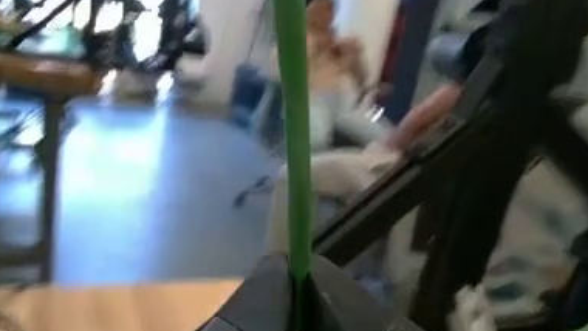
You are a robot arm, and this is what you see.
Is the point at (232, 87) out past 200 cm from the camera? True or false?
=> true
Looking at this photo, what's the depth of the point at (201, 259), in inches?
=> approximately 84 in
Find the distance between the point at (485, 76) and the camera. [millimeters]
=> approximately 311 mm
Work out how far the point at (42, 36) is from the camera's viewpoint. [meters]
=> approximately 1.58 m
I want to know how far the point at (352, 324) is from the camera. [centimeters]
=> approximately 7 cm
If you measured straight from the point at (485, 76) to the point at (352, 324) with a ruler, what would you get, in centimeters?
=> approximately 27 cm
